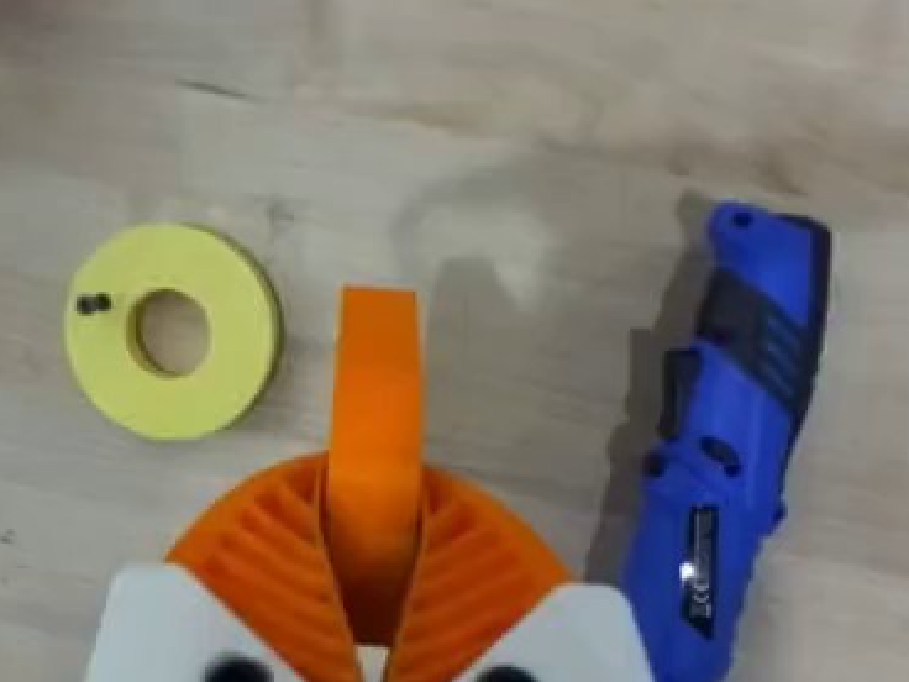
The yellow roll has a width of 0.092 m.
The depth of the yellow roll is 0.373 m.
